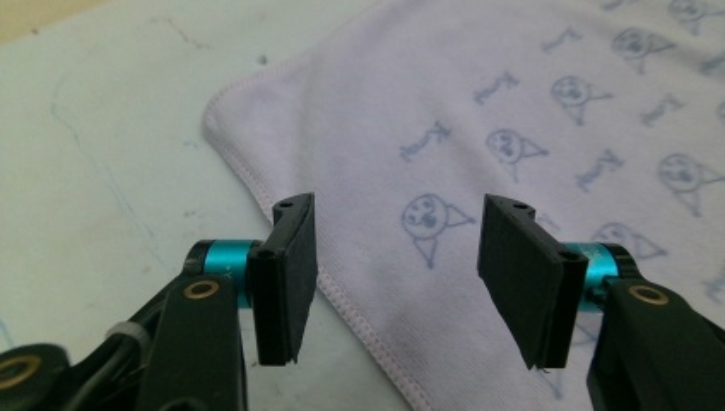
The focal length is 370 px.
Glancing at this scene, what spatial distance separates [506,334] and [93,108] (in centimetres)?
20.7

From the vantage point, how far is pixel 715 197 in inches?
6.39

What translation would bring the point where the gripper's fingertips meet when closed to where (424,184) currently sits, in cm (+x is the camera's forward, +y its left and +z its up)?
(4.7, -1.7, 1.7)

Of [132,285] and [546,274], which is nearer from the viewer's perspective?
[546,274]

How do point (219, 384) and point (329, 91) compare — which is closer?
point (219, 384)

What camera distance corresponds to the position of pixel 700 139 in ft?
0.579

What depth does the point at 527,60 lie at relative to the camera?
19.6 centimetres

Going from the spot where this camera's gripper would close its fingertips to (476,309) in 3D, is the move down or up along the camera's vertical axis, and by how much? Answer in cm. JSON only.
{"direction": "down", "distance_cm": 3.1}

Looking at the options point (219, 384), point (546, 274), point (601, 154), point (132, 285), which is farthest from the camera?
point (601, 154)

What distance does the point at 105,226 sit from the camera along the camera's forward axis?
14.8 centimetres

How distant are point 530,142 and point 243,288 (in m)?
0.148

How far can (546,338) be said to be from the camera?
0.233 feet

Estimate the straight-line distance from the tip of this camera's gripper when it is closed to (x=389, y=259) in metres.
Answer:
0.035

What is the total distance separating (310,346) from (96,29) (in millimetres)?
203

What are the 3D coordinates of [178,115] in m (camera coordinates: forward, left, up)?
(0.174, 0.087, 0.042)

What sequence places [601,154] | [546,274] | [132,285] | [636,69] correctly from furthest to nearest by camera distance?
[636,69]
[601,154]
[132,285]
[546,274]

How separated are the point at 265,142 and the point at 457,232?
93 millimetres

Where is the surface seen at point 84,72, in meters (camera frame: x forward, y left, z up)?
(0.185, 0.139, 0.067)

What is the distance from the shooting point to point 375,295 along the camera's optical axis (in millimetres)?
139

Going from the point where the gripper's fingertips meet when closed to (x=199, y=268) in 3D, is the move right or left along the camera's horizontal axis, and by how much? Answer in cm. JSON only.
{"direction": "left", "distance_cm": 4.4}

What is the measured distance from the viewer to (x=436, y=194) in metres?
0.159

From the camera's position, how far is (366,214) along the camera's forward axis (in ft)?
0.504

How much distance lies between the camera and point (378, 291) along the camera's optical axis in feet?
0.459

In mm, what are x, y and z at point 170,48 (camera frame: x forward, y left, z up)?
(194, 101, 82)

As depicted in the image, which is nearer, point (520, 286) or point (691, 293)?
point (520, 286)

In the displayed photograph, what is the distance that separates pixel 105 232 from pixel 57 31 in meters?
0.130

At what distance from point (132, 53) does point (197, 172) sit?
8.6cm
